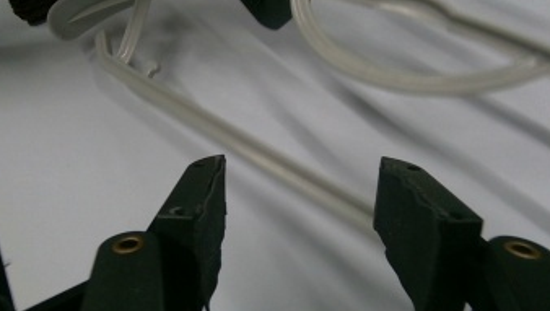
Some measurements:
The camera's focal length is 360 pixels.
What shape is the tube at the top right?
Curved, like a loop
What depth would a depth sensor at the camera report for the point at (461,272)? Give it in cm. Roughly is fine. Return JSON.
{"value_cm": 7}
Please tell me the depth of the point at (456,303) as seen from the camera. Give it in cm. Roughly is fine. Return JSON.
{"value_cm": 7}
Give me the direct distance from the spot at (248,145) to the point at (503,223). Give it in cm. Roughly is fine. Return JSON.
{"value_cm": 13}
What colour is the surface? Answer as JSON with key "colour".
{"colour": "white"}
How far off is the spot at (248,145) from whoever took this picture? Give it in cm. Roughly is fine. Return JSON.
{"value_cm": 20}
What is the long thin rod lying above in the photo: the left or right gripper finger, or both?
The rod runs above the left finger and passes behind the right one.
